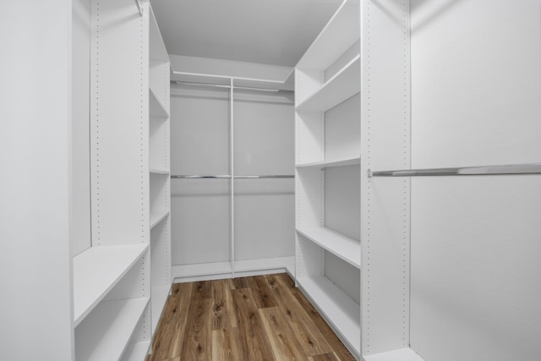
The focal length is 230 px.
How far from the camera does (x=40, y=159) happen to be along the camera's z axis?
63cm

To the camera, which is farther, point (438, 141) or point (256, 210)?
point (256, 210)

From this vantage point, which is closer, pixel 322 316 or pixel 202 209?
pixel 322 316

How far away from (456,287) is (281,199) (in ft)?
6.02

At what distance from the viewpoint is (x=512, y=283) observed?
833 mm

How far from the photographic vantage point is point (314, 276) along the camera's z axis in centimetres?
219

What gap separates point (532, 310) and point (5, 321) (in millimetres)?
1609

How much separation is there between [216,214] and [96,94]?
5.19 ft

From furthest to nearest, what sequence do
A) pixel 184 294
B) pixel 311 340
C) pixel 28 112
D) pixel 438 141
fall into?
pixel 184 294 > pixel 311 340 > pixel 438 141 > pixel 28 112

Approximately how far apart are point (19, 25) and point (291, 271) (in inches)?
90.5

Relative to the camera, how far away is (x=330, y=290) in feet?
6.32

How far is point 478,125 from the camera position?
37.0 inches

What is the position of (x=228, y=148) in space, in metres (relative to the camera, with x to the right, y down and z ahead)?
(-0.47, -0.36, 2.56)

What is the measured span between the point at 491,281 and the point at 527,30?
0.92m

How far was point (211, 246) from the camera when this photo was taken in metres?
2.53

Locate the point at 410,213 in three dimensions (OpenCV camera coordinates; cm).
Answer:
(75, 18, 124)

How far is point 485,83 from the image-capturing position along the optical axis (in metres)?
0.91

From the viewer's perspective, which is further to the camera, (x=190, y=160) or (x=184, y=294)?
(x=190, y=160)

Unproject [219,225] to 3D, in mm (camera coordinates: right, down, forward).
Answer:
(-566, 496, 2545)

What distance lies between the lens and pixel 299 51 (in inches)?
93.8

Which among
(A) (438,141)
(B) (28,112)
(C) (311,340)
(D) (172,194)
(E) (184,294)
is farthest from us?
(D) (172,194)

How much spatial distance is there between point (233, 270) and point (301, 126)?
1.55 meters

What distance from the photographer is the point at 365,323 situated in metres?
1.17
